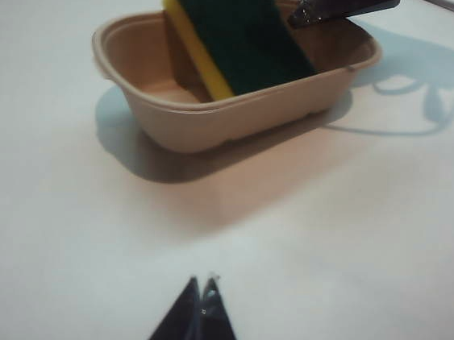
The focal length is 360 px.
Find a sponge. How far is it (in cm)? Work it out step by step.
Location: (240, 45)
Edge pixels: (189, 54), (276, 8)
Apparent size = sqrt((276 - 189)**2 + (54 - 8)**2) = 98 px
Actual size ~ 7.1 cm
Depth = focal length * actual size / apparent size = 360 * 7.1 / 98 = 26.1 cm
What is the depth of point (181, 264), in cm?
18.8
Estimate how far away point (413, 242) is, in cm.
20.4
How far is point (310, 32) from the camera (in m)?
0.288
